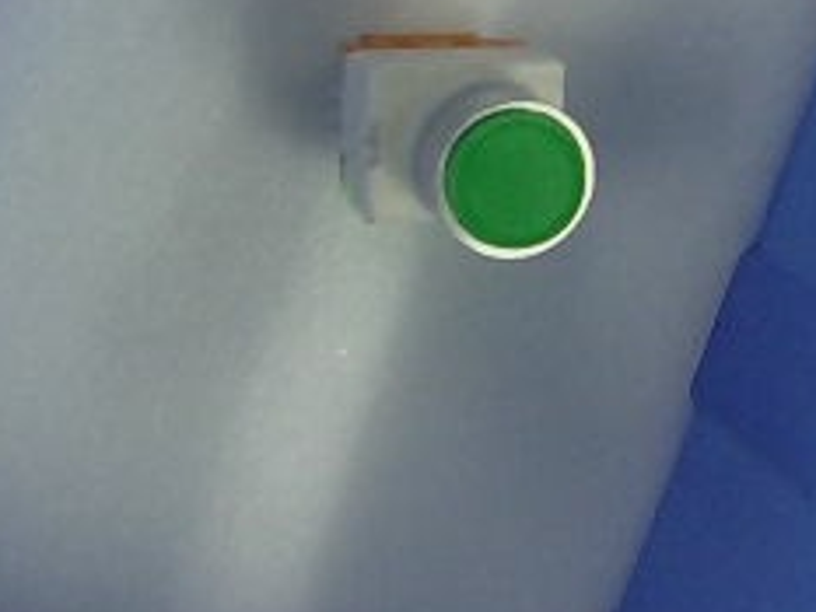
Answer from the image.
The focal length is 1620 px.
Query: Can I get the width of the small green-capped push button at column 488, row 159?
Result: Around 3.2 centimeters, I'd say.
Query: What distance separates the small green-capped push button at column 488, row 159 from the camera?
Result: Maybe 33.0 centimeters.
